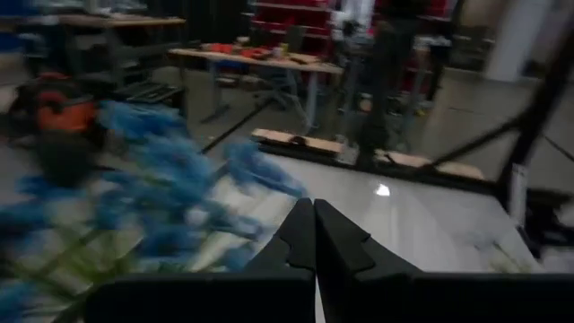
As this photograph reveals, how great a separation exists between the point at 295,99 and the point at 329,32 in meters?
1.171

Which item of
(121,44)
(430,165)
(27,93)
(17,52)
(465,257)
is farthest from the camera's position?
(121,44)

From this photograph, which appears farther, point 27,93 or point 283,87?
point 283,87

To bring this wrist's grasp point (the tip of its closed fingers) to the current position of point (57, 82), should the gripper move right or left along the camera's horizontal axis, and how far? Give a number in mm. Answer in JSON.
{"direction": "left", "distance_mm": 2043}

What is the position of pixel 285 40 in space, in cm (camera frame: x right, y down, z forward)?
(-3.7, -144.9, 340.5)

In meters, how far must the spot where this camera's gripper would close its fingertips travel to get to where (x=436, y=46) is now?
0.493

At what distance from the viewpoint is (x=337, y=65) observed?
2962 mm

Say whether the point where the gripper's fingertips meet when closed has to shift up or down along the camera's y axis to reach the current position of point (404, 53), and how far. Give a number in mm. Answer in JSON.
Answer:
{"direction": "up", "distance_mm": 206}

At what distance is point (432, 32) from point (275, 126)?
9.566ft

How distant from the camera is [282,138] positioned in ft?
3.358

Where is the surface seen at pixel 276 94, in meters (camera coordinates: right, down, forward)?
(-0.167, -0.959, 4.015)

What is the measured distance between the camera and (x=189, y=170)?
12.0cm

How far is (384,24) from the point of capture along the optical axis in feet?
1.577

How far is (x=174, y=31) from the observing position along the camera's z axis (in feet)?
13.366

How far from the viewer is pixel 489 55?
15.294 feet

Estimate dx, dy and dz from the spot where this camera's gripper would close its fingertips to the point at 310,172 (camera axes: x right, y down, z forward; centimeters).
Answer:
(5.3, 0.5, 72.7)

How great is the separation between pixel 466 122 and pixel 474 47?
1.938 metres

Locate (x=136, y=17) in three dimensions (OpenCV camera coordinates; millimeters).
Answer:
(-1955, -1886, 3699)

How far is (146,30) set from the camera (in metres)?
3.668

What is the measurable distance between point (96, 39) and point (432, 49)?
4.027 meters

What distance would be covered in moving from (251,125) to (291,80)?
755 mm

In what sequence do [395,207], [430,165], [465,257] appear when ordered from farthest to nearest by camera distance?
[430,165]
[395,207]
[465,257]

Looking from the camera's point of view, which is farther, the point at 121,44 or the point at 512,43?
the point at 512,43

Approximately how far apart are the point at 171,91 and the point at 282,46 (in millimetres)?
1272

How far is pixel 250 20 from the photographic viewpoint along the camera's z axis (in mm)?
4185

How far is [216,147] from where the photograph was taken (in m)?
2.823

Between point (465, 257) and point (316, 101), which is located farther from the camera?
point (316, 101)
